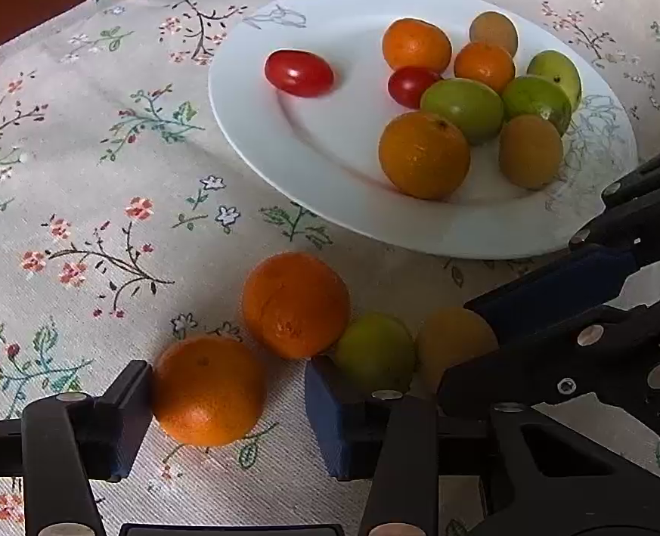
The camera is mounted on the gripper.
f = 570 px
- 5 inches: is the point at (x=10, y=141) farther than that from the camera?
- yep
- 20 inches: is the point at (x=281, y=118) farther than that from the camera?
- nope
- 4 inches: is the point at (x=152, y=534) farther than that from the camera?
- nope
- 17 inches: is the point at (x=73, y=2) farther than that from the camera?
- nope
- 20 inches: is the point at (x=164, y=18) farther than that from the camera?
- nope
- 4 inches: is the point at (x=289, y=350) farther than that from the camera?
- yep
